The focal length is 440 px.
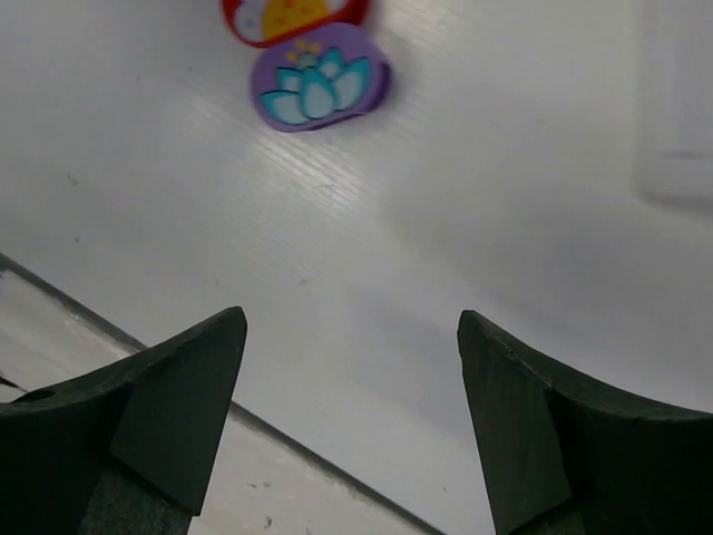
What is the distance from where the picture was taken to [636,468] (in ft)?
0.17

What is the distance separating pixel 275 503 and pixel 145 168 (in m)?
0.25

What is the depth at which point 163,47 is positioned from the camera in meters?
0.24

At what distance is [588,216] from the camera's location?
21.6 cm

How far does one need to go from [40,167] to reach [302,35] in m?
0.21

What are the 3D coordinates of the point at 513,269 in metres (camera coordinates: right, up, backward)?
(0.079, -0.002, -0.232)

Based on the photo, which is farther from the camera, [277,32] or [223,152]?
[223,152]

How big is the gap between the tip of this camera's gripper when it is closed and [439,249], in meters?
0.10

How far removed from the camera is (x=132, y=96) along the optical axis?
250 mm

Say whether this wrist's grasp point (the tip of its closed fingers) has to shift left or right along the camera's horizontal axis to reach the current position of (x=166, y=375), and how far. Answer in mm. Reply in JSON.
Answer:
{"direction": "left", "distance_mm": 38}

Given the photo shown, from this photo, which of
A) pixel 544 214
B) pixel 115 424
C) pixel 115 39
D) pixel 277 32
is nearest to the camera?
pixel 115 424

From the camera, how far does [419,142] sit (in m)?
0.22

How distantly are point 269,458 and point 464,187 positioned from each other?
228mm

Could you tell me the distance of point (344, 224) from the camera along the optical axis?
0.806 feet

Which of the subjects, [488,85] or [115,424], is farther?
[488,85]

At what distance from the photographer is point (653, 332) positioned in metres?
0.23

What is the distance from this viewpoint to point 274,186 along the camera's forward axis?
248 mm

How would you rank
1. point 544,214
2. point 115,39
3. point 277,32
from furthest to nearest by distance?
point 115,39 > point 544,214 > point 277,32

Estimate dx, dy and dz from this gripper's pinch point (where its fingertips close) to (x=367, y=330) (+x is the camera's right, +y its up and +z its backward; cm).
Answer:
(0.7, -2.1, -11.4)

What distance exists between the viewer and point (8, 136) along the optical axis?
277mm

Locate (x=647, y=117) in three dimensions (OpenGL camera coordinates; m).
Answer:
(0.129, 0.067, -0.197)

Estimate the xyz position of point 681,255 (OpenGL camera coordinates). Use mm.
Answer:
(155, 5, -212)

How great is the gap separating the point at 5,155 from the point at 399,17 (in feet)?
0.88

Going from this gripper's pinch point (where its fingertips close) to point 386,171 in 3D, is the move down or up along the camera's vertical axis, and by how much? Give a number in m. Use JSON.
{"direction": "up", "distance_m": 0.068}

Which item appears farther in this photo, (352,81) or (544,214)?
(544,214)

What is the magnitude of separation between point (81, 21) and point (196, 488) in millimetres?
262

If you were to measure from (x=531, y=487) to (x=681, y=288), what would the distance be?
18.6 centimetres
